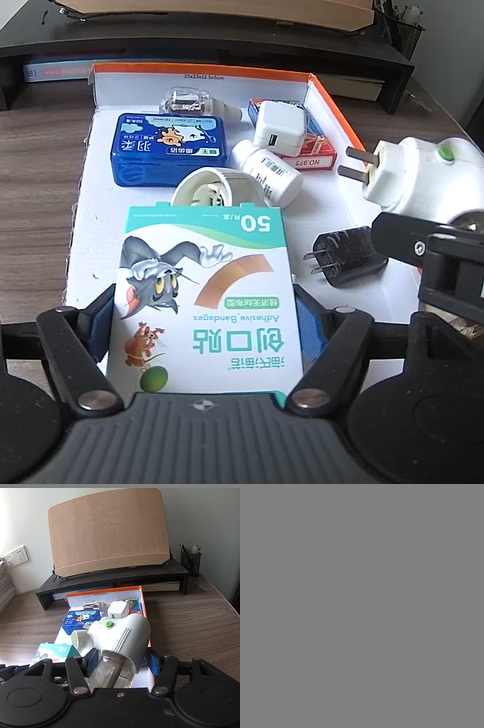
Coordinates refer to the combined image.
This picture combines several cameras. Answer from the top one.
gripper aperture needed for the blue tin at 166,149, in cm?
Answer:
8.8 cm
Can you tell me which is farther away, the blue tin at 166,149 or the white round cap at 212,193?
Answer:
The blue tin
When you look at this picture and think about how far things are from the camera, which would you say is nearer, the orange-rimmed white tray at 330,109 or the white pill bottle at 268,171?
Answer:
The white pill bottle
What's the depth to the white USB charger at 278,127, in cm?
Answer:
28.3 cm
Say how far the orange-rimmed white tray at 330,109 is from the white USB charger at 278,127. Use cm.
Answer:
7.7 cm
